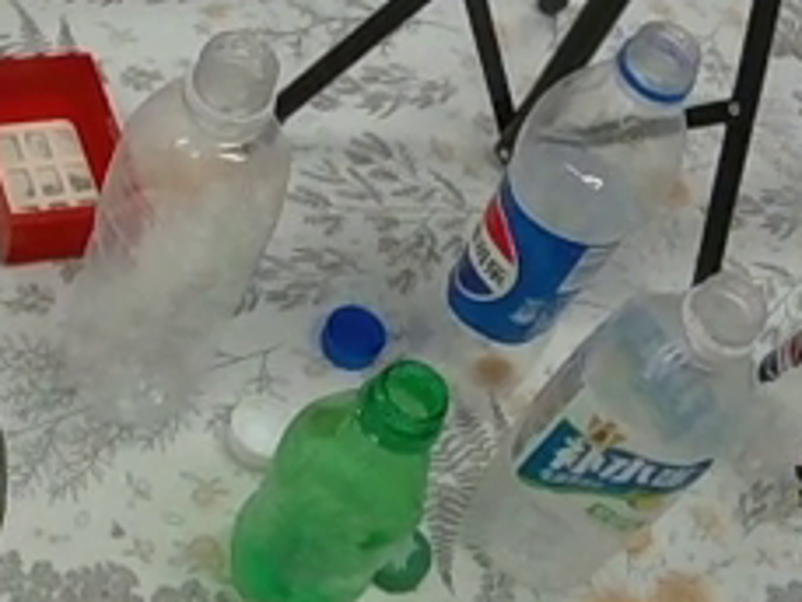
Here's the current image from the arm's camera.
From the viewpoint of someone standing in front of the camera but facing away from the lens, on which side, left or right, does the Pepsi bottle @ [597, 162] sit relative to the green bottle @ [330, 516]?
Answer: right
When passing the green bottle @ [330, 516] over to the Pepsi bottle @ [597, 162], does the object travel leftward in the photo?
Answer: no
